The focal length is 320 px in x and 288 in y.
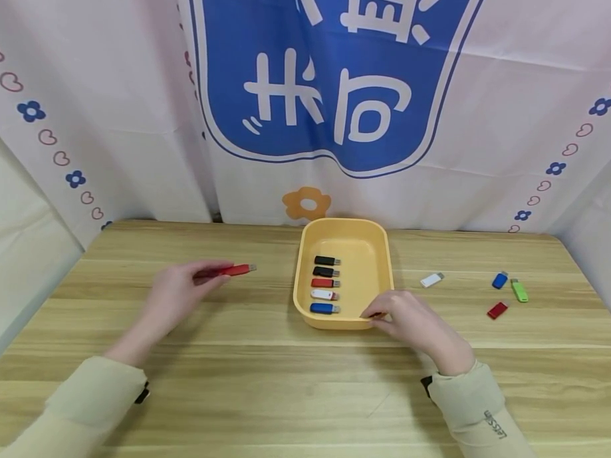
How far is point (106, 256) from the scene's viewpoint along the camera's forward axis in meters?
0.672

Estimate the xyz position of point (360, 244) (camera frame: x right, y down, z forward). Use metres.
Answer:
(0.113, 0.035, 0.651)

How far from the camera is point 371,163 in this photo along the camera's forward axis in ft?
1.930

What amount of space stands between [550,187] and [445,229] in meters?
0.239

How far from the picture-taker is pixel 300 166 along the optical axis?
0.607 metres

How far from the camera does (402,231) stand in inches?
28.02

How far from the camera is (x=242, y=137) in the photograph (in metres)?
0.555

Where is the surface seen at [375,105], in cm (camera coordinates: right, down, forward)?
(11.2, -22.2, 50.3)

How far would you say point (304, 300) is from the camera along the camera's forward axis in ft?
1.871

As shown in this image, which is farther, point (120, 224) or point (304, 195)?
point (120, 224)

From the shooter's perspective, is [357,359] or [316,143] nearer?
[357,359]

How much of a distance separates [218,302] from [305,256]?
7.06 inches

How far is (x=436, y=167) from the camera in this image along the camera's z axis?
58.6 centimetres

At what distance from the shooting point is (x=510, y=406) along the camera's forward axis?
0.430 m

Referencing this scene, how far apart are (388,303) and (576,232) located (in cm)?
54.8

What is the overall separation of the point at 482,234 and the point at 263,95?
0.567 metres

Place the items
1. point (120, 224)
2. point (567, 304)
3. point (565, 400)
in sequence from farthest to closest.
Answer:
point (120, 224) → point (567, 304) → point (565, 400)

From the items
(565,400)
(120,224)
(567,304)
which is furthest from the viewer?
(120,224)

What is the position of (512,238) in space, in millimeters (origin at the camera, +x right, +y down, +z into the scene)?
(480, 26, 681)

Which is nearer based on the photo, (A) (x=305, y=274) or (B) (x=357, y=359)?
(B) (x=357, y=359)

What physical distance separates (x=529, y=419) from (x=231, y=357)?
1.461ft

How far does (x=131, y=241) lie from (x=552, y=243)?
0.915m

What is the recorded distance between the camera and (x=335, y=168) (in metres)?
0.607
